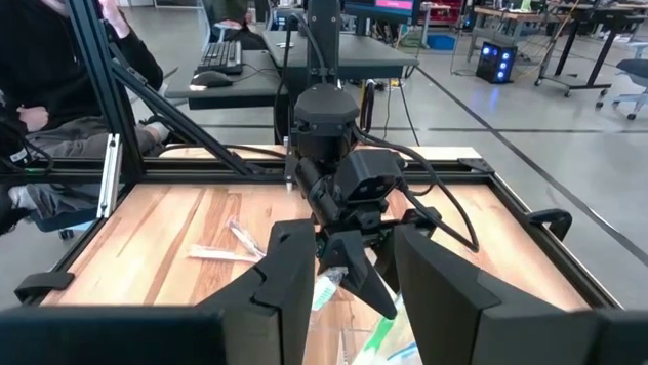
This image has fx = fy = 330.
How far back from the lens is the spot at (561, 265)? (Unit: mm) No need to be exact. Spell it out. four hundred ninety-nine millimetres
Compute the norm of the vector from the spot at (330, 334) to the spot at (599, 255). (Unit: mm) No need to be exact. Spell it out. two thousand eighteen millimetres
How far off is the spot at (426, 76) from whoever took this picture? (Unit: mm) No need to be exact. Spell it out. four thousand six hundred ninety-five millimetres
Depth check: is the spot at (330, 334) in front of the spot at (560, 23) from the camera's point of view? Write 1 for yes and 0 for no. 1
